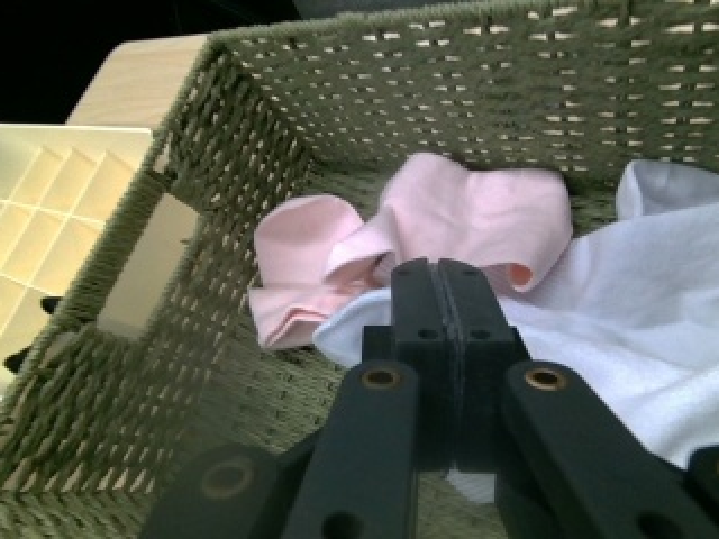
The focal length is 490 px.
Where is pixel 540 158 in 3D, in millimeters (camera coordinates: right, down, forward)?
(98, -60, 257)

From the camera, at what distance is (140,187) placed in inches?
10.18

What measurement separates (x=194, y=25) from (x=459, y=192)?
59.70 inches

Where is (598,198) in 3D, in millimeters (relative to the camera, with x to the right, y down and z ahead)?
(128, -38, 252)

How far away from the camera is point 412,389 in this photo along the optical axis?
68 mm

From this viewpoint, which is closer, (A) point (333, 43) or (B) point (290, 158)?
(A) point (333, 43)

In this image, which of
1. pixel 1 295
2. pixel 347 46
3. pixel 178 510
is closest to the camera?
pixel 178 510

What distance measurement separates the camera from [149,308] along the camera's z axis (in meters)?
0.316

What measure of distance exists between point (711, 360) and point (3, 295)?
1.630ft

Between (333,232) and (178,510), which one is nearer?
(178,510)

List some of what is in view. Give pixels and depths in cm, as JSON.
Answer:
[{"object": "pink socks", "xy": [443, 225], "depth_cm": 25.5}, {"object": "white-grey sock", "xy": [688, 326], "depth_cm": 19.5}]

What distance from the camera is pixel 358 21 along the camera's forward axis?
0.224 m

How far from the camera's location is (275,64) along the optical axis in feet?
0.912

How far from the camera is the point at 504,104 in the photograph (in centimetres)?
23.0

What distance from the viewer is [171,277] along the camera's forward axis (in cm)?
28.6

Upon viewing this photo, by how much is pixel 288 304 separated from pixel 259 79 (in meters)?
0.138

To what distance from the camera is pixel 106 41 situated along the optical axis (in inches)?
54.66

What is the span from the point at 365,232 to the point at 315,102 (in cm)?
9.9
